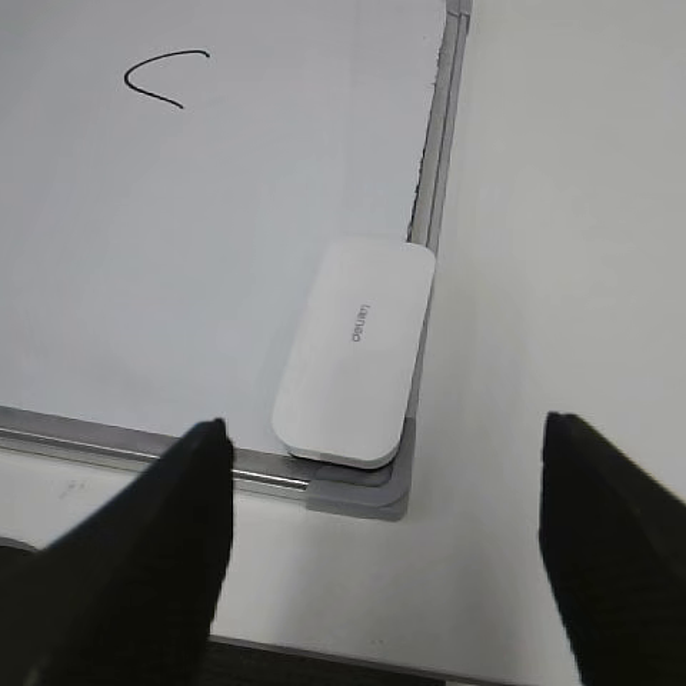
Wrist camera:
Question: Please work out how wide the white eraser @ (x=356, y=350) is. Give it in cm. Just the number.
Answer: 6.2

